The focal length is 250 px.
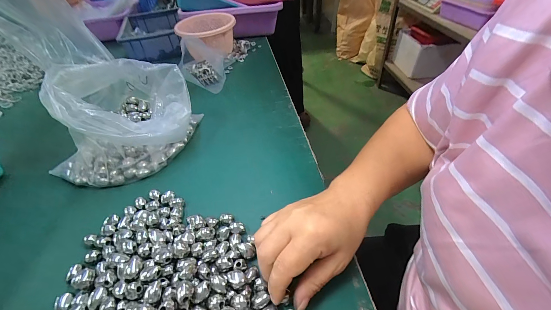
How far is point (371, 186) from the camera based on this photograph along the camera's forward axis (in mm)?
266

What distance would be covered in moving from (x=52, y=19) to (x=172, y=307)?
28.23 inches

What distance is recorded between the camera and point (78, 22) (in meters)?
0.617

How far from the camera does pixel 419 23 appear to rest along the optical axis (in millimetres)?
1311

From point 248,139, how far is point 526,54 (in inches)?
13.74

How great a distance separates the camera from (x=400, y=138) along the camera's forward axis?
31.1cm

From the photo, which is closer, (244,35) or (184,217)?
(184,217)

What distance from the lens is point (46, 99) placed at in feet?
1.025

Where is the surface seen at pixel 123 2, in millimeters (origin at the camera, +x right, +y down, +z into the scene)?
(-571, -575, 950)

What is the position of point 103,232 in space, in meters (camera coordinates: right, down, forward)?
(-0.210, 0.094, 0.308)

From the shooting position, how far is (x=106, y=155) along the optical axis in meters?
0.389

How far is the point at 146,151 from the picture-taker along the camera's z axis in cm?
39.9

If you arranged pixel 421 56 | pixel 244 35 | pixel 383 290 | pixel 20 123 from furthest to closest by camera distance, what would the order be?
pixel 421 56, pixel 244 35, pixel 20 123, pixel 383 290

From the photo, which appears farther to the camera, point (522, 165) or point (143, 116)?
point (143, 116)

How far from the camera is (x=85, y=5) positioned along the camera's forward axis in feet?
3.164

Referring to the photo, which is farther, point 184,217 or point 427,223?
point 184,217

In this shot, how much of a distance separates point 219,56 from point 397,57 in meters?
1.218

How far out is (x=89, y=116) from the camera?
12.68 inches

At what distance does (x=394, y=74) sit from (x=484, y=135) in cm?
147.5

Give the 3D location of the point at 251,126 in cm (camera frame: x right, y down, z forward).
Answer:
(-4.4, -5.2, 46.2)

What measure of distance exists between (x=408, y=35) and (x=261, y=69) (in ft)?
3.729

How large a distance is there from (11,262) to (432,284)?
18.04 inches

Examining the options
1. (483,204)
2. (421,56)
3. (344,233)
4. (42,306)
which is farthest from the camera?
(421,56)
